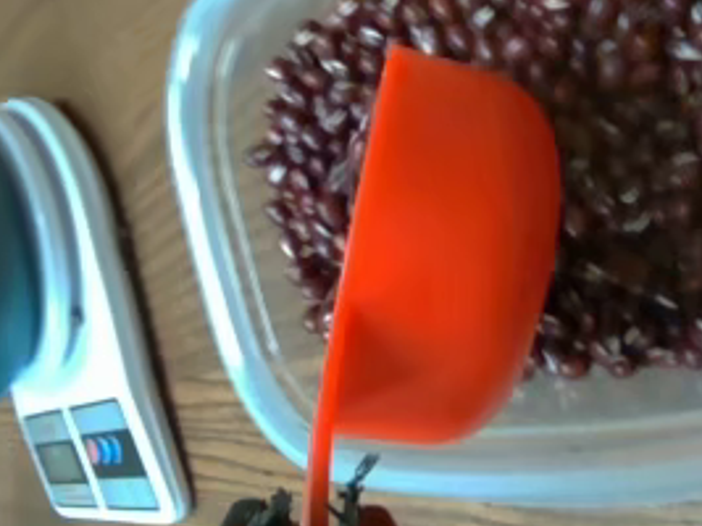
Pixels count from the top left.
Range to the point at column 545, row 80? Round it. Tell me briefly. It's roughly 0.17 metres from the lens.
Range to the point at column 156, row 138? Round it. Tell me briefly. It's roughly 0.36 metres from the lens.
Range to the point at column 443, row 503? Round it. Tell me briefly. It's roughly 0.27 metres from the lens.
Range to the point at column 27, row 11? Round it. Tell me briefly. It's roughly 0.45 metres from the lens.
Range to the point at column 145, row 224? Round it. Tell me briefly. It's roughly 0.38 metres from the lens.
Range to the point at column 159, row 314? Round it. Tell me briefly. It's roughly 0.39 metres from the lens.
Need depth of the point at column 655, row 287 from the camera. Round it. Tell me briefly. That's 0.16 metres.
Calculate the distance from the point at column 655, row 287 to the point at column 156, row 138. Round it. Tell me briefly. About 0.26 metres.
